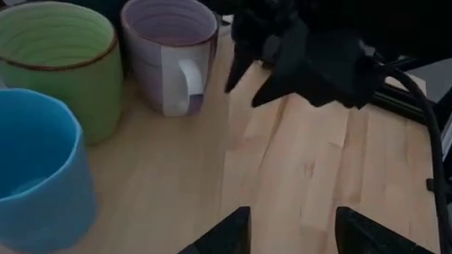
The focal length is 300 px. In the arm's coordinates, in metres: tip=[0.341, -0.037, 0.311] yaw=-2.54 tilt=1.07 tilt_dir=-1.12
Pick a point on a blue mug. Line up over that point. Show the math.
Blue mug: pixel (21, 173)
Spot straight below the gripper: below the picture
Offset right in the picture ≈ -0.179 m
Offset up in the picture ≈ 0.098 m
Picture right, in the arm's axes = (cos(yaw), sin(yaw)) = (cos(-2.54), sin(-2.54)) = (-0.824, -0.566)
Picture up, in the arm's axes = (-sin(yaw), cos(yaw)) = (0.566, -0.824)
Move = offset right · picture right + offset up · picture up = -0.179 · (-0.824, -0.566) + 0.098 · (0.566, -0.824) = (0.203, 0.021) m
New position = tip + move = (0.341, -0.037) + (0.203, 0.021) = (0.544, -0.016) m
Distance to move = √(0.203² + 0.021²) = 0.204 m
Lined up to begin with (within 0.02 m)? 0.204 ≥ 0.02, so no
